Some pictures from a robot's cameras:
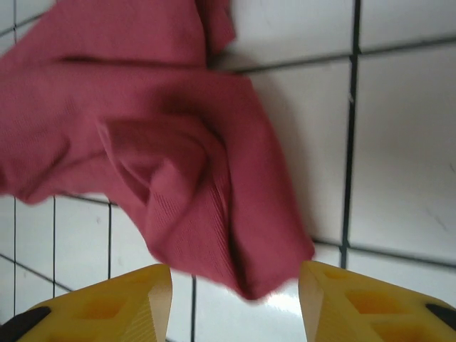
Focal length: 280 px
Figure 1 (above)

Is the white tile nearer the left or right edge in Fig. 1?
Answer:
right
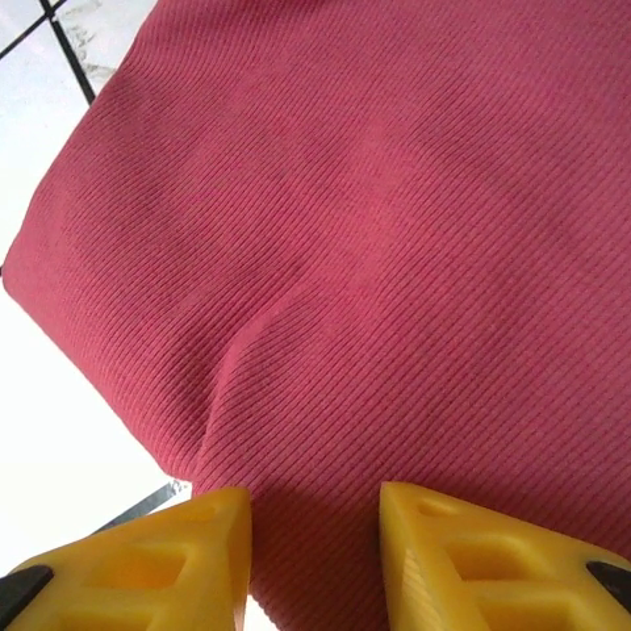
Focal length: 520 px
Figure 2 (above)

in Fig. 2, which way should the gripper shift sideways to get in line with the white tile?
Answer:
left
